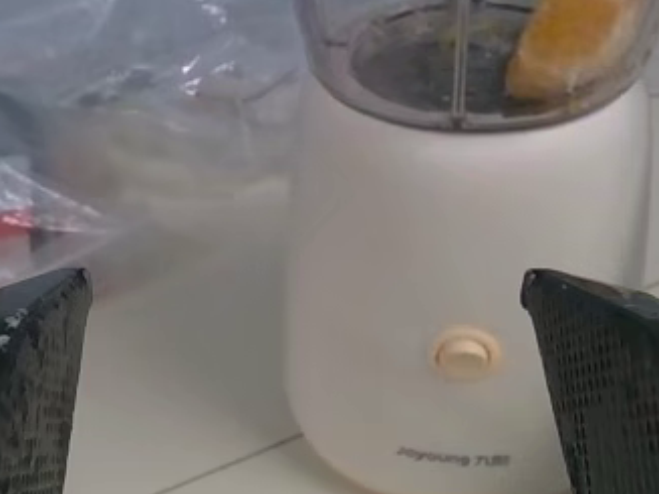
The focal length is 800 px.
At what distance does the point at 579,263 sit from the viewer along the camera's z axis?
0.856ft

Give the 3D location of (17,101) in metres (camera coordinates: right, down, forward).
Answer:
(-0.198, -0.092, 0.479)

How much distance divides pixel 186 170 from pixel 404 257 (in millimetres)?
250

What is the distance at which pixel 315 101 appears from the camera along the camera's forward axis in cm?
25.8

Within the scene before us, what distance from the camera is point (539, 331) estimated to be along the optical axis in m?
0.104

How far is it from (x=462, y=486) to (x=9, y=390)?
25.1 cm

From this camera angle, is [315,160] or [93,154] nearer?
[315,160]

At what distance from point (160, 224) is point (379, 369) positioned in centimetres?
21.3

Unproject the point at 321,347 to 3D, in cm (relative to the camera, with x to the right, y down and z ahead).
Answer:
(-0.4, 3.6, 28.8)

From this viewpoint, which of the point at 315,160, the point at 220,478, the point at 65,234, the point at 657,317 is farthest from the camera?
the point at 65,234

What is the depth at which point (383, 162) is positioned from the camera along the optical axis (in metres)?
0.245

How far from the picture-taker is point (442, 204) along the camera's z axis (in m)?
0.245

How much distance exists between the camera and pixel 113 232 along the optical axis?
0.429 meters

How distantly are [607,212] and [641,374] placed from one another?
0.624 ft

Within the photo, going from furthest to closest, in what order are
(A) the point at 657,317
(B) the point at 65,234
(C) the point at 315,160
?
1. (B) the point at 65,234
2. (C) the point at 315,160
3. (A) the point at 657,317

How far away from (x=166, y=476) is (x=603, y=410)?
0.265 metres

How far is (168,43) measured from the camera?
0.543 metres

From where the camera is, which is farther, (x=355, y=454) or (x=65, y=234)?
(x=65, y=234)

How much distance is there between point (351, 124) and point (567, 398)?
0.533 ft

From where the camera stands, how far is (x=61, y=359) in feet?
0.287

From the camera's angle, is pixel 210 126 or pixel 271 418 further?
pixel 210 126

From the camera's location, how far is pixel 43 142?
1.494 feet

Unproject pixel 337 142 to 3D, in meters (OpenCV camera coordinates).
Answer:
(0.002, -0.033, 0.251)
